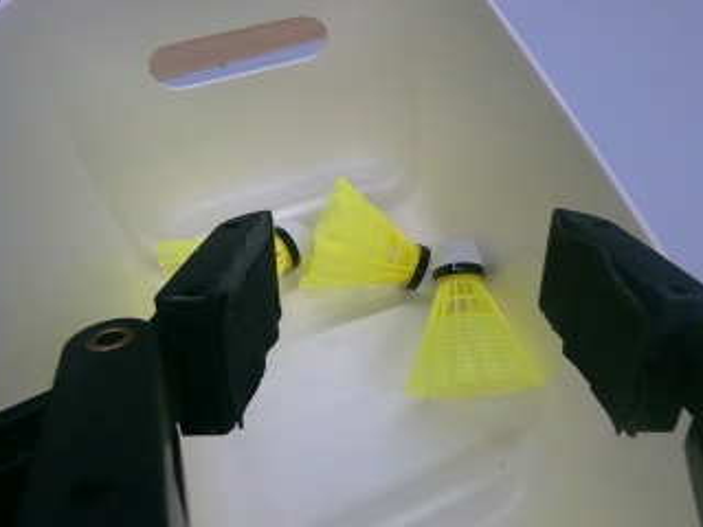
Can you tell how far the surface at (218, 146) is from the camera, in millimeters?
264
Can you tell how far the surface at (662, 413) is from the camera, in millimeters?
76
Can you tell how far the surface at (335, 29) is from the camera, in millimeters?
229
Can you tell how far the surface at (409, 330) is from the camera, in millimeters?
272
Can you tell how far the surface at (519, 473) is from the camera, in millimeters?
241
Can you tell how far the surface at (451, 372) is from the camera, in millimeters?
204
